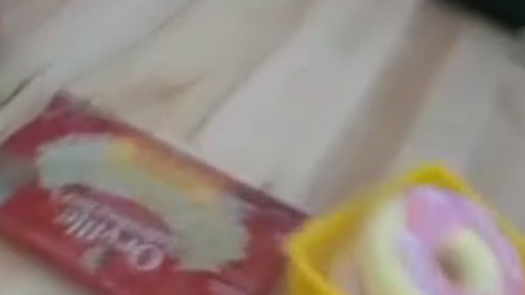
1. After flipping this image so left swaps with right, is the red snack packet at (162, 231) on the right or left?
right
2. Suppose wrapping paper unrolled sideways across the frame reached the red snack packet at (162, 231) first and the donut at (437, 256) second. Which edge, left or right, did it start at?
left
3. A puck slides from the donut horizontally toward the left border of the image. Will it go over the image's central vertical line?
yes
